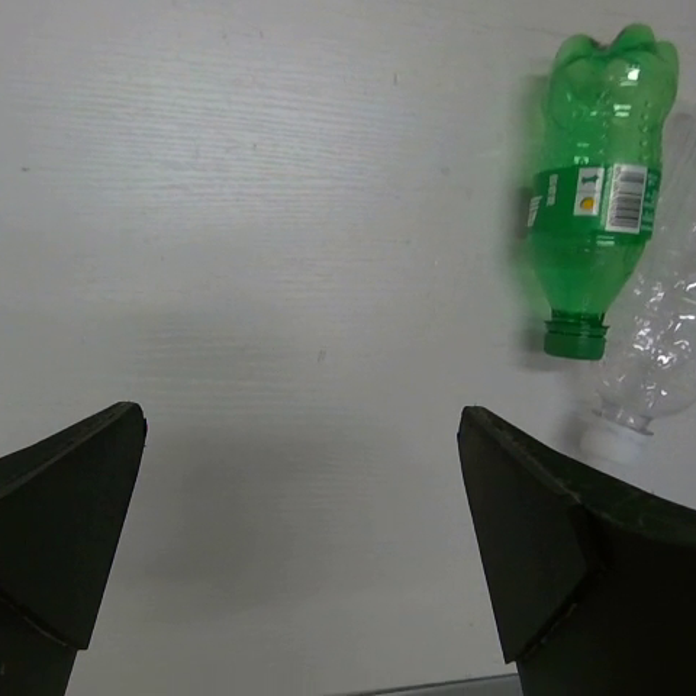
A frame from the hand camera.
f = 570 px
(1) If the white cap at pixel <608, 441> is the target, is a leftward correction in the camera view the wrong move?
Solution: yes
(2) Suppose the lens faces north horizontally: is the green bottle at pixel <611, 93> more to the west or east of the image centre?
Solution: east
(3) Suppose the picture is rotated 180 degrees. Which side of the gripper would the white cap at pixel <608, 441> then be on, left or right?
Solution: left
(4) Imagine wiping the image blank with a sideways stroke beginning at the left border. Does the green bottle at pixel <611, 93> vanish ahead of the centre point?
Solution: no
